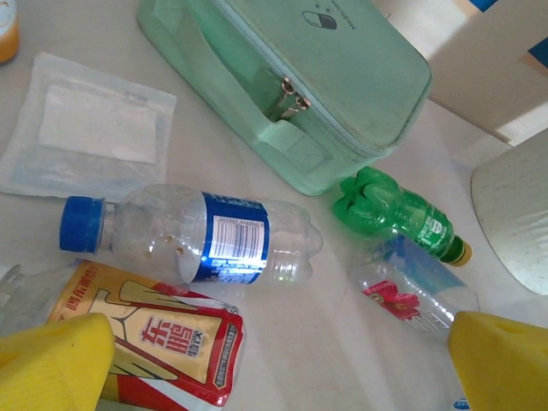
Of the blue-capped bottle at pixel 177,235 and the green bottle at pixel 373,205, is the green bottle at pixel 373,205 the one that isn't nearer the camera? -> Yes
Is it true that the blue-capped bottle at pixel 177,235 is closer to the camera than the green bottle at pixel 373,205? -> Yes
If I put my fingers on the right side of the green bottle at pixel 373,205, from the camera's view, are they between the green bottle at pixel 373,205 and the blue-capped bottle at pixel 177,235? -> No
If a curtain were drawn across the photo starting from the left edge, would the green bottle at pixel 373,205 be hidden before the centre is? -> No
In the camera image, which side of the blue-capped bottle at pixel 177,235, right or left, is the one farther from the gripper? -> Left
